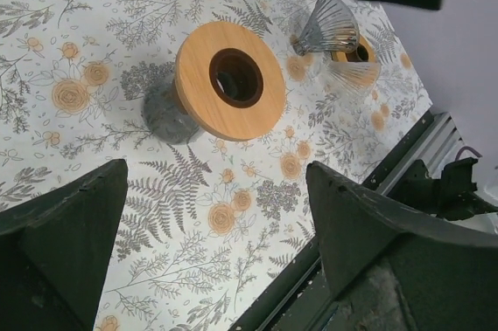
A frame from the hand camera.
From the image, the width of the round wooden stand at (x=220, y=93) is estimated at 10.9 centimetres.
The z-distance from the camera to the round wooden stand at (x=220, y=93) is 31.3 centimetres.
